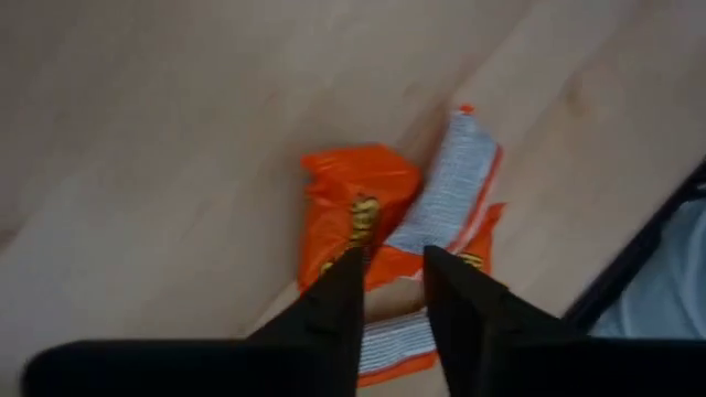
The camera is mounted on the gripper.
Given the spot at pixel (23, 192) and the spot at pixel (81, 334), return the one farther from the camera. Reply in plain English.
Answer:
It's the spot at pixel (81, 334).
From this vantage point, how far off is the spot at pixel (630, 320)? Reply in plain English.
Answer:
Depth: 26 cm.
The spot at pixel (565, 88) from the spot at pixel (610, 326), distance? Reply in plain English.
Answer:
That's roughly 19 cm.
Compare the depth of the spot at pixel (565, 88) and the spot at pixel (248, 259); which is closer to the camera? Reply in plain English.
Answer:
I'd say the spot at pixel (248, 259).
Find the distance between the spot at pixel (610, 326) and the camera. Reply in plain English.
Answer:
27 cm or so.
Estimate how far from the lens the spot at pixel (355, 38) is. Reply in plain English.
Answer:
About 13 cm.
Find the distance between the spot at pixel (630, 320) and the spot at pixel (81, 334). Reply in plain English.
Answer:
Looks like 34 cm.
